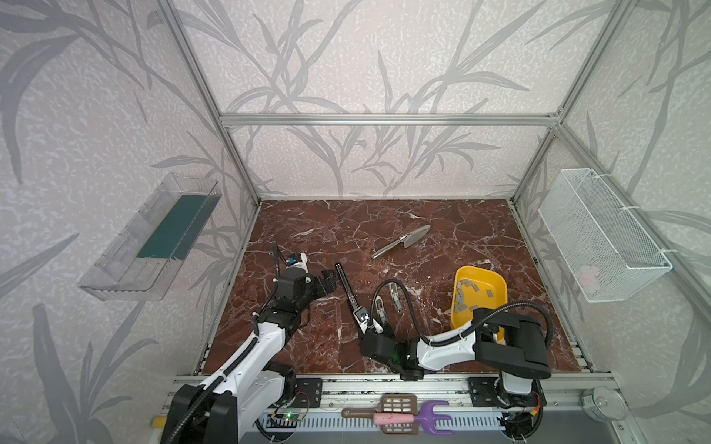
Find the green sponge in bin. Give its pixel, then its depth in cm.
(180, 232), 64.6 cm
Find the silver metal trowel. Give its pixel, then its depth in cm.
(409, 239), 108.1 cm
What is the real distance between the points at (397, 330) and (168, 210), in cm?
75.6
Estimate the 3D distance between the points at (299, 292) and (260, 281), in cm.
37.6
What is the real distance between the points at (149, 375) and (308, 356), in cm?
39.8
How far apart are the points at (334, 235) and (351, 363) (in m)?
0.486
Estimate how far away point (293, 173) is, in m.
1.176
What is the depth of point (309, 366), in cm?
80.4
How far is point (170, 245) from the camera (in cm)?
61.9
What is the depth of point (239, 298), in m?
0.938
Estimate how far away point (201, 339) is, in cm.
89.3
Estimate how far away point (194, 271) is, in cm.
87.0
